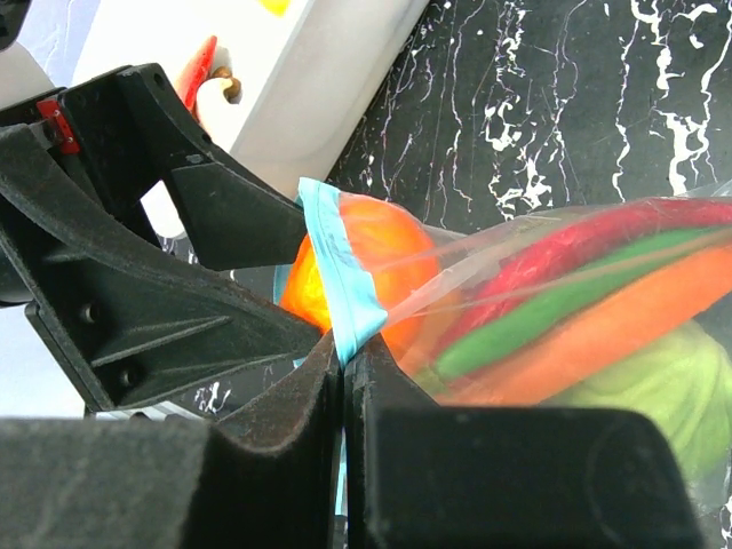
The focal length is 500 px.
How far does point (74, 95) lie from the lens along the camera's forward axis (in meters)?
0.18

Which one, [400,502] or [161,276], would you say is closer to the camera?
[400,502]

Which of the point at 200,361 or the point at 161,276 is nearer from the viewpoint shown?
the point at 161,276

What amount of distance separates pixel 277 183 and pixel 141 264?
30.4cm

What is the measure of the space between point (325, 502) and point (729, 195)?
0.33 meters

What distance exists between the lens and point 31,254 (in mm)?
150

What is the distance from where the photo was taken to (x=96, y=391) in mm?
173

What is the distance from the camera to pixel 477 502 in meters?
0.03

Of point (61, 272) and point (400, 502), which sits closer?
point (400, 502)

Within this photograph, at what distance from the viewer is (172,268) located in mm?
165

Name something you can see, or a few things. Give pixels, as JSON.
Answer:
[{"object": "carrot", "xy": [622, 326]}, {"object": "green cabbage", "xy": [679, 389]}]

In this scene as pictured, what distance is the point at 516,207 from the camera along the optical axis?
39.0 centimetres

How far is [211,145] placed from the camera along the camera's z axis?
9.06 inches

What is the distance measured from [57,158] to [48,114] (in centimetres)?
1.6

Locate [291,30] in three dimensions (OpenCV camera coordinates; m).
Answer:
(-0.053, -0.173, 0.353)

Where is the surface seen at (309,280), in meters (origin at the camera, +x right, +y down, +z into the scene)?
(-0.021, 0.002, 0.183)

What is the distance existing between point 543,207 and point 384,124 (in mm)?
181

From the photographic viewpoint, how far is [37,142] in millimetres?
149
